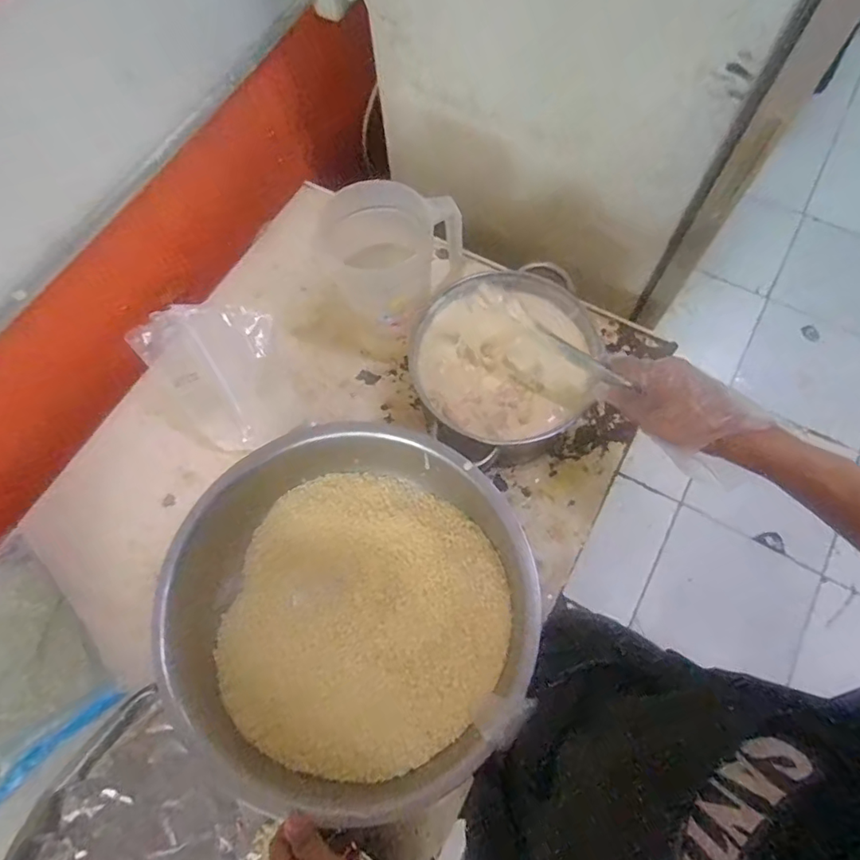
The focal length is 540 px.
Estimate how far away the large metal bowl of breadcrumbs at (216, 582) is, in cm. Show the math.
Edge pixels: (346, 421), (346, 829)
Physical span: about 45.9 cm
Span in the image = 829 - 421 = 408 px
Depth = focal length * physical span / span in the image = 540 * 45.9 / 408 = 60.8 cm
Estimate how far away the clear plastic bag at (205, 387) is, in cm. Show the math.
Edge pixels: (174, 305), (254, 450)
Physical span: about 20.0 cm
Span in the image = sqrt((254 - 174)^2 + (450 - 305)^2) = 166 px
Depth = focal length * physical span / span in the image = 540 * 20.0 / 166 = 65.1 cm
